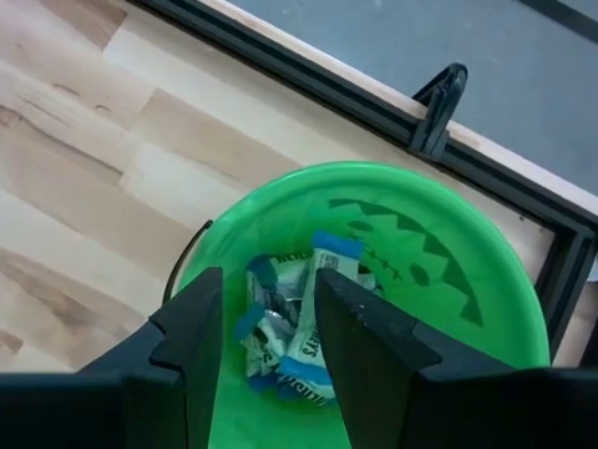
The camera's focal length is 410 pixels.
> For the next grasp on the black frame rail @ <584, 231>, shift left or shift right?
Right, no doubt.
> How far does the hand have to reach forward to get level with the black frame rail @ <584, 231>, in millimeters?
Estimated 187 millimeters.
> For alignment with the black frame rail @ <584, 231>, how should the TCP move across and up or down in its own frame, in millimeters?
Shift 250 millimeters right and 58 millimeters down.
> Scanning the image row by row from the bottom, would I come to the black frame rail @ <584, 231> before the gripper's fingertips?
No.
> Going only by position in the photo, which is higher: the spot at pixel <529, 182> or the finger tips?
In the photo, the spot at pixel <529, 182> appears higher than the finger tips.
